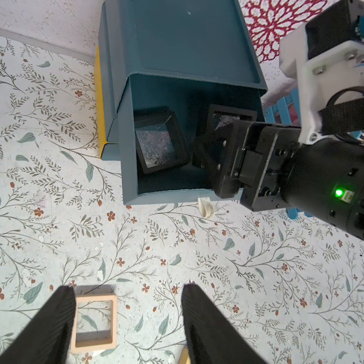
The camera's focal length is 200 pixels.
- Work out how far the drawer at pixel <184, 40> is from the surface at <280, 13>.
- about 31.0 cm
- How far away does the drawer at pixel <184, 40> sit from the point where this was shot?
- about 25.4 cm
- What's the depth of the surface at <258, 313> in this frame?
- about 45.5 cm
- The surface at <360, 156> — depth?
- about 17.9 cm
